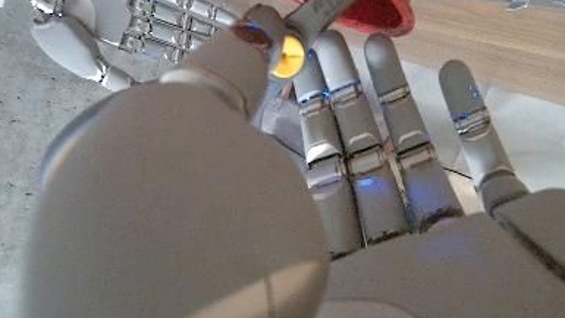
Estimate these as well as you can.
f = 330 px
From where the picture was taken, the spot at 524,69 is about 13 in away.
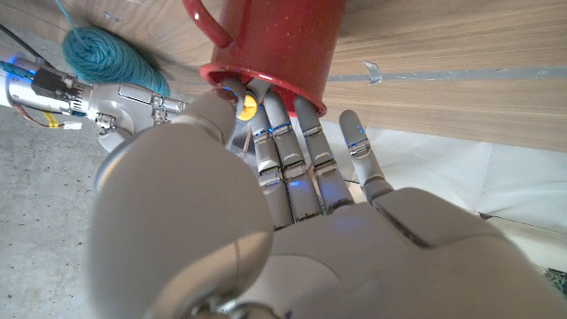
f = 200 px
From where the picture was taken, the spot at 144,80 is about 16 in away.
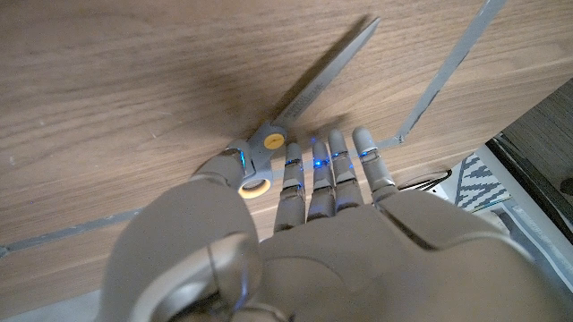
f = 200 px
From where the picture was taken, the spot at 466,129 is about 12 in away.
